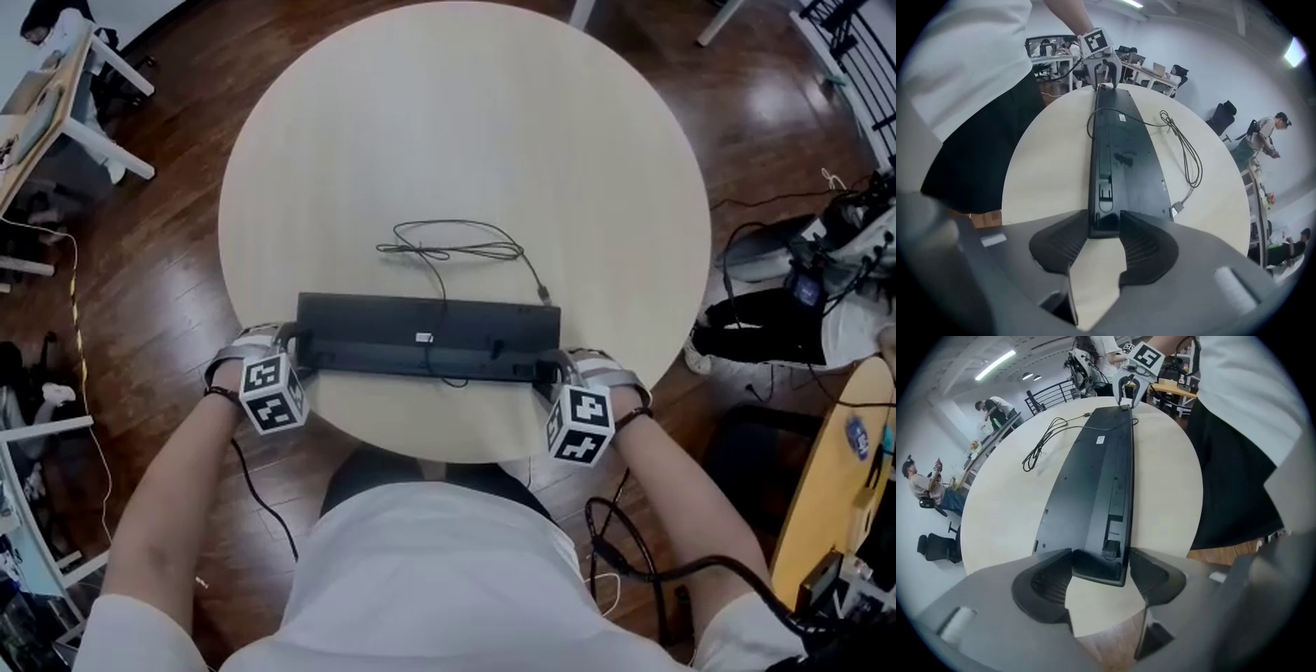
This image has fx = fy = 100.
Depth reading at the point at (1166, 550)? [cm] Roughly is fine. Answer: 11 cm from the camera.
